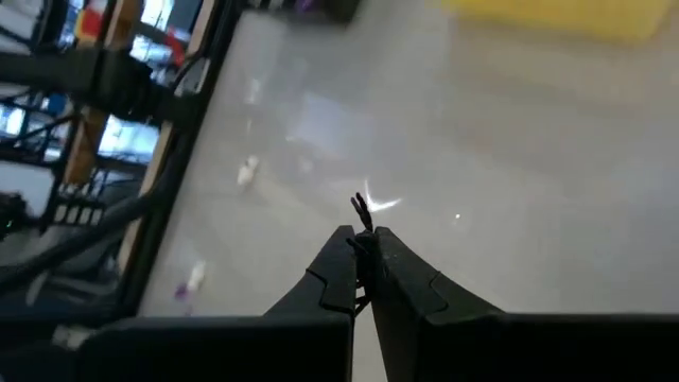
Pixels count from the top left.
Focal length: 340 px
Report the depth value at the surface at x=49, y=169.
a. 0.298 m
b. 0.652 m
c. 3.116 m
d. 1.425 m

d

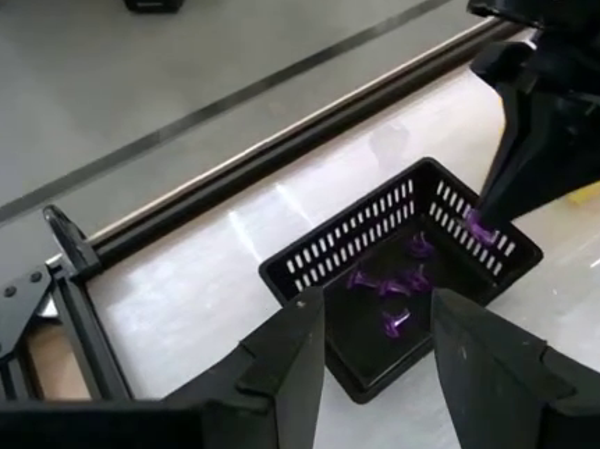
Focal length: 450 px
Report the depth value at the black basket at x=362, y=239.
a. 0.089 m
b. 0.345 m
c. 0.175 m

b

